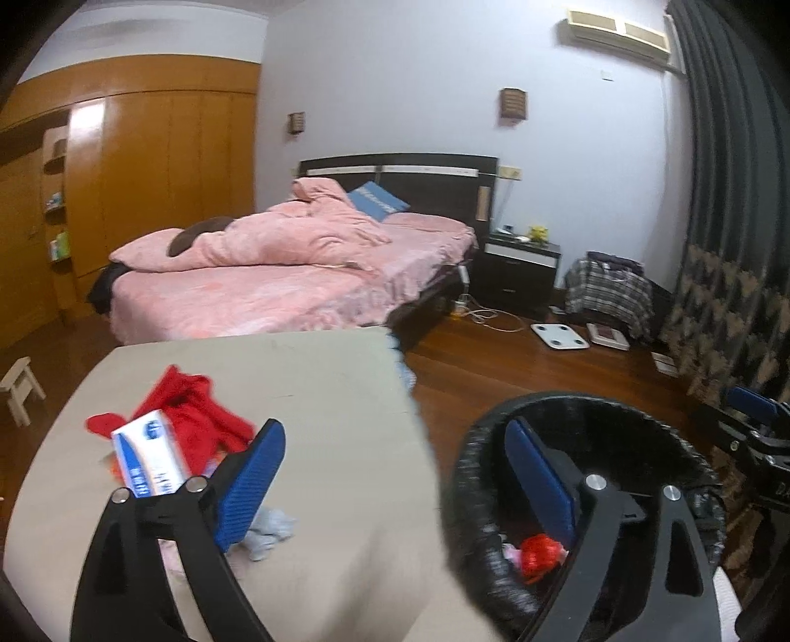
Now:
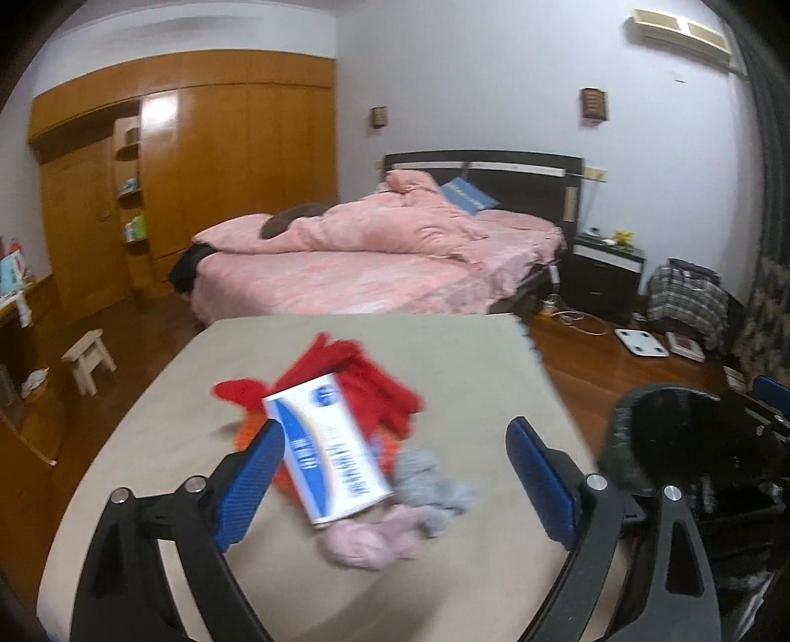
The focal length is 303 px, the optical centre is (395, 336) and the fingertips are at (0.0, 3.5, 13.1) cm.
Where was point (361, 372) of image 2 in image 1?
[198, 403]
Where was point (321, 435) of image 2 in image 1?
[150, 465]
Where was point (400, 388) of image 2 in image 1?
[232, 418]
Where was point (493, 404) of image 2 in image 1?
[335, 428]
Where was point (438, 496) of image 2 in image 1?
[256, 523]
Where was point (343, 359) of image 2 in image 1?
[181, 392]
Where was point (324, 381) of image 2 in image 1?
[153, 416]
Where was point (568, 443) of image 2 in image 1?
[413, 466]
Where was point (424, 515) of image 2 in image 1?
[247, 540]
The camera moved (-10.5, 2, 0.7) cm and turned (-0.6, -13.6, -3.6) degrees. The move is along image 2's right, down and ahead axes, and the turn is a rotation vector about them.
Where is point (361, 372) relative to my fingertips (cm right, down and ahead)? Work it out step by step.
Match in image 1: (198, 403)
Lens distortion: too large to triangulate
Depth by eye ≈ 28.7 cm
Right of the camera = (x - centre x) × depth / focal length = (361 - 395) × 28.7 / 303 = -3.2 cm
Down from the camera = (y - centre y) × depth / focal length = (372 - 336) × 28.7 / 303 = 3.4 cm
Offset = (right, down, depth) - fingertips = (-3.2, 3.4, 28.7) - (0.0, 3.5, 13.1) = (-3.2, -0.1, 15.6) cm
Between the fingers? no
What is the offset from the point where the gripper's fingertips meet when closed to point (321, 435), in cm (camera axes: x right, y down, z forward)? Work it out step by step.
Match in image 1: (150, 465)
Lens distortion: too large to triangulate
Depth by eye ≈ 20.1 cm
Right of the camera ≈ -5.1 cm
Down from the camera ≈ 6.9 cm
Offset = (right, down, depth) - fingertips = (-5.1, 6.9, 20.1) - (0.0, 3.5, 13.1) = (-5.1, 3.4, 7.0) cm
Between the fingers? no
